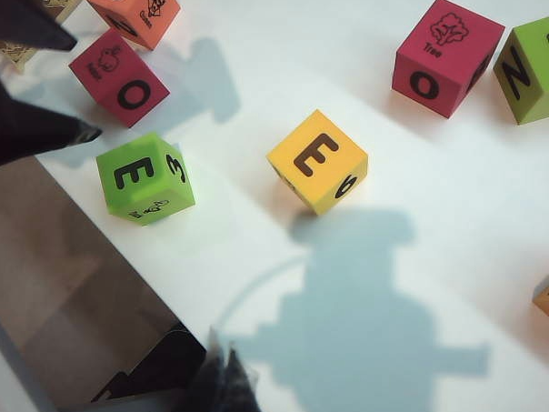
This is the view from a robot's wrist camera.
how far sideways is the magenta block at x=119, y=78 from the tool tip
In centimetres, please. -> left by 11.4 centimetres
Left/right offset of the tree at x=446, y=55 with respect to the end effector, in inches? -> right by 5.0 inches
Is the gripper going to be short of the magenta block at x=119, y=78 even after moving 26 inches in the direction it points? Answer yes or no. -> no
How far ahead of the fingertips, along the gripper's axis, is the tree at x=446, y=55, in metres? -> 0.227 metres
